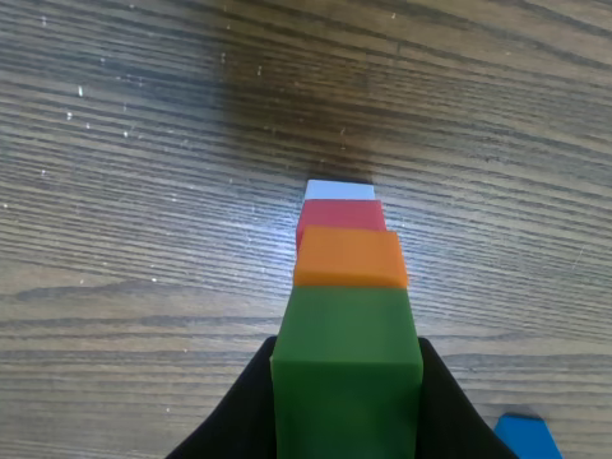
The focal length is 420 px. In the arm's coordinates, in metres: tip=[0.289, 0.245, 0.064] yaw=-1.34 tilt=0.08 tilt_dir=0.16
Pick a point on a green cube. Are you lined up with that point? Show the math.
Green cube: pixel (346, 342)
Where the gripper would land: (344, 362)
Offset right in the image ≈ -0.001 m
Offset up in the image ≈ 0.015 m
Image right, in the arm's axes = (cos(yaw), sin(yaw)) = (cos(-1.34), sin(-1.34)) = (0.229, -0.973)
Image up, in the arm's axes = (-sin(yaw), cos(yaw)) = (0.973, 0.229)
Move = offset right × image right + offset up × image up = -0.001 × (0.229, -0.973) + 0.015 × (0.973, 0.229) = (0.014, 0.004) m
Goal = tip + move = (0.289, 0.245) + (0.014, 0.004) = (0.303, 0.249) m
Distance to move = √(0.014² + 0.004²) = 0.015 m
Lined up (within 0.02 m)? 0.015 < 0.02, so yes
